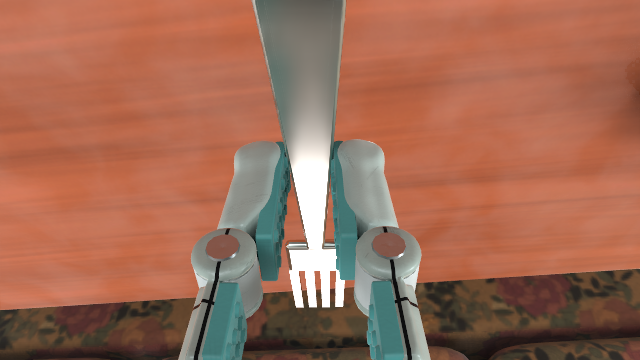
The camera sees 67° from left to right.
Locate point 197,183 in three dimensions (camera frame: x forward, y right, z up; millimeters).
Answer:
(300, -76, -2)

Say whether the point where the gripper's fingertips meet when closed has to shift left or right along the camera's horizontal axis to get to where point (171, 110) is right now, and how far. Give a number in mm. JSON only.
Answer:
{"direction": "left", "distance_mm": 77}

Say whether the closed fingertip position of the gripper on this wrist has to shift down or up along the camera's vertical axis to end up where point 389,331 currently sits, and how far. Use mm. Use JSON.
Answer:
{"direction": "down", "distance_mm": 23}

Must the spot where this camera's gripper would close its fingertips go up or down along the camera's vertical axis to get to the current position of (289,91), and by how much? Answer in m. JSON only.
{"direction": "up", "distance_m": 0.022}

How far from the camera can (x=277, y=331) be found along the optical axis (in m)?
0.82

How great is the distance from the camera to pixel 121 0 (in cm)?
21.4

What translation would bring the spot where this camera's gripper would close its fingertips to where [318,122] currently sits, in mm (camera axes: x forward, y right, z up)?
(-9, 2, 16)

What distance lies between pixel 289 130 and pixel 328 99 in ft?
0.04

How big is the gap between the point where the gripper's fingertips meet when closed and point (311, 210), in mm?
25

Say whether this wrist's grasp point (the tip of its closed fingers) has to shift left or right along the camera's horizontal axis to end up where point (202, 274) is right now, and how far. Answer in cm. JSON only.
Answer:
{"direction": "left", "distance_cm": 2.0}

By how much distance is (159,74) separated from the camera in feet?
0.80

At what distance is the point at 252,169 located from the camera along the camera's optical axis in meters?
0.11

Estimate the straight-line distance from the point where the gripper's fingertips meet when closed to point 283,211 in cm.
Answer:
0.9

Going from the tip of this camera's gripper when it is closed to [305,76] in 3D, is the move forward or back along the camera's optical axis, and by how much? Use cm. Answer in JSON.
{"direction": "back", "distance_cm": 2.1}

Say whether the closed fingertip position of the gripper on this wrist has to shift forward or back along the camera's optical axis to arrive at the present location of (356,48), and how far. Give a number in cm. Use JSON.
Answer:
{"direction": "forward", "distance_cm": 11.2}

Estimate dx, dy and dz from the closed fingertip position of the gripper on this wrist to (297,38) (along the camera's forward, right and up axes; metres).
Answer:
(-0.029, -0.002, 0.030)

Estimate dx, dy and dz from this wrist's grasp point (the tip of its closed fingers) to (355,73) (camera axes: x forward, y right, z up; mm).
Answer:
(122, 20, 56)

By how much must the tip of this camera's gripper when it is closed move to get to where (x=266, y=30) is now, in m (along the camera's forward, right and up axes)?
(-0.031, -0.007, 0.031)

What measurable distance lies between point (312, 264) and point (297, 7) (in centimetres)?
11.4
